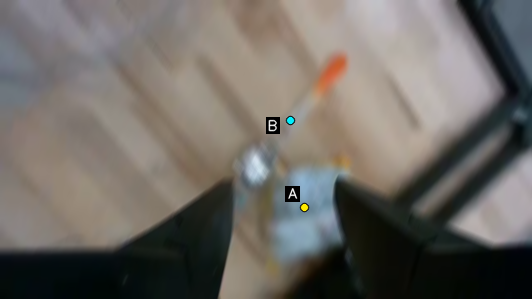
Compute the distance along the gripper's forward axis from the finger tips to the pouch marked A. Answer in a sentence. Counting only the direction the gripper points, the pouch marked A is ahead of the jaw tips by 0.188 m.
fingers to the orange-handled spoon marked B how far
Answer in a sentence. Measured at the fingertips, my distance to the orange-handled spoon marked B is 0.218 m.
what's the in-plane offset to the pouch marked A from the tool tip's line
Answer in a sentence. The gripper is lined up with the pouch marked A once it moves 0.037 m right and 0.125 m down.
